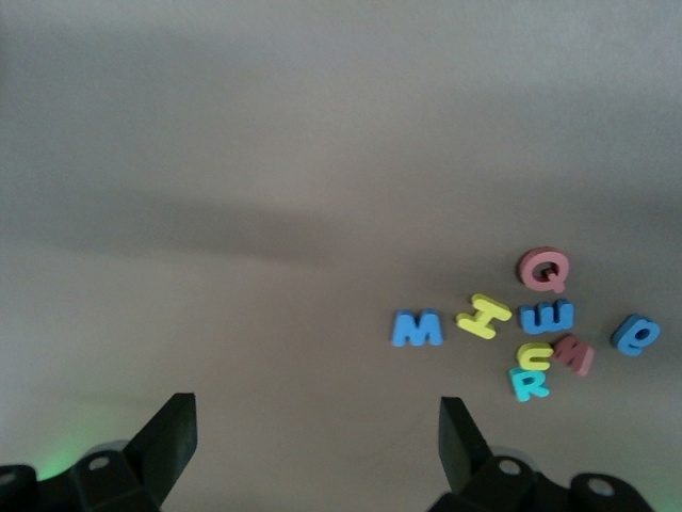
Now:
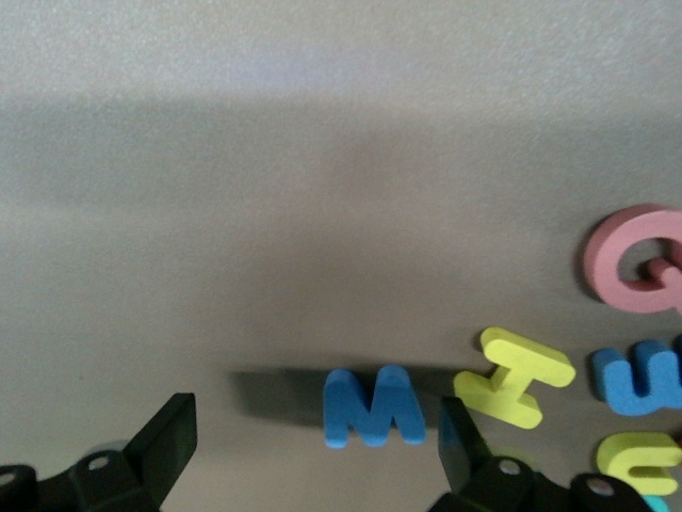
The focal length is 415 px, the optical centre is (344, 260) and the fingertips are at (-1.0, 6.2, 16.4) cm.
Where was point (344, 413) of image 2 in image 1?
[404, 330]
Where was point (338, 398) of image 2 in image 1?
[402, 324]
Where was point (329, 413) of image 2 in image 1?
[398, 330]
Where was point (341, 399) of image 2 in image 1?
[404, 324]
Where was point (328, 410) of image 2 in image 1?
[398, 329]
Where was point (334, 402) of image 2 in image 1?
[400, 325]
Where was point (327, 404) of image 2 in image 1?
[398, 326]
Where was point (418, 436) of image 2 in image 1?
[438, 341]
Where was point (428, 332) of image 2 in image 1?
[449, 294]
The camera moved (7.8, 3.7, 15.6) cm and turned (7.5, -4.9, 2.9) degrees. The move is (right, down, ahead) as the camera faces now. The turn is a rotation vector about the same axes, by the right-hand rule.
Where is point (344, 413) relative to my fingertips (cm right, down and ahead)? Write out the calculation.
In image 1: (404, 330)
Lens distortion: small
Without the rotation = (404, 330) rotated by (-7.5, 4.9, -2.9) degrees = (448, 385)
Shift in x = 448 − 344 = 104 px
Pixels from centre = 448 − 344 = 104 px
Depth = (focal length × move right − pixels from centre × move ahead) / shift = (415 × 7.8 − 104 × 15.6) / 104 = (3237 − 1622.4) / 104 = 1614.6 / 104 = 15.5 cm
Right of the camera = (x − centre x) × depth / focal length = (344 − 344) × 15.5 / 415 = 0.0 cm
Down from the camera = (y − centre y) × depth / focal length = (413 − 260) × 15.5 / 415 = 5.7 cm
From the fingertips = (right, down, depth) − fingertips = (0.0, 5.7, 15.5) − (-1.0, 6.2, 16.4) = (1.0, -0.5, -0.9) cm
If I closed now, would that point be between the fingertips? yes
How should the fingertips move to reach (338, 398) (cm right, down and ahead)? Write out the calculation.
In image 1: (402, 324)
Lens distortion: small
Without the rotation = (402, 324) rotated by (-7.5, 4.9, -2.9) degrees = (446, 379)
Shift in x = 446 − 338 = 108 px
Pixels from centre = 446 − 344 = 102 px
Depth = (focal length × move right − pixels from centre × move ahead) / shift = (415 × 7.8 − 102 × 15.6) / 108 = (3237 − 1591.2) / 108 = 1645.8 / 108 = 15.2 cm
Right of the camera = (x − centre x) × depth / focal length = (338 − 344) × 15.2 / 415 = -0.2 cm
Down from the camera = (y − centre y) × depth / focal length = (398 − 260) × 15.2 / 415 = 5.1 cm
From the fingertips = (right, down, depth) − fingertips = (-0.2, 5.1, 15.2) − (-1.0, 6.2, 16.4) = (0.8, -1.1, -1.2) cm
If I closed now, would that point be between the fingertips? maybe
